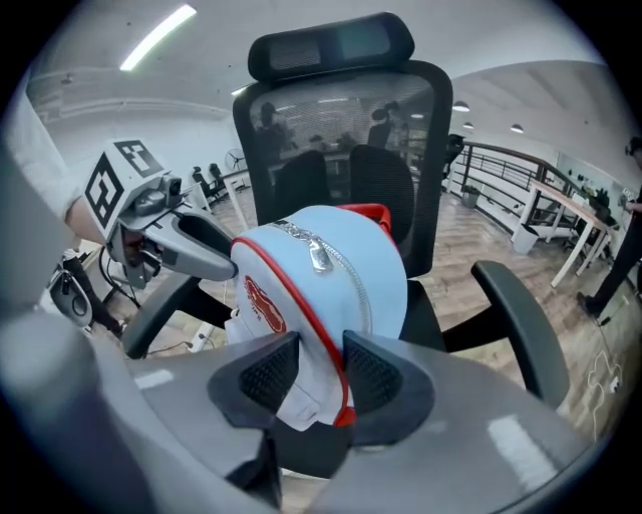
The z-distance from the camera to point x=456, y=192 is 150.6 centimeters.
In the real scene, point x=453, y=219 and point x=439, y=302 are separated by 101.4 centimeters, point to point.
Measured from the camera, point x=299, y=136 is 21.4 centimeters away.
The distance between the lens and point x=437, y=187 is 20.4 centimeters.
From where the picture was taken, point x=404, y=148 is about 18.3 centimeters away.
The distance from the camera to point x=439, y=302 comes out to 62.5 centimeters.
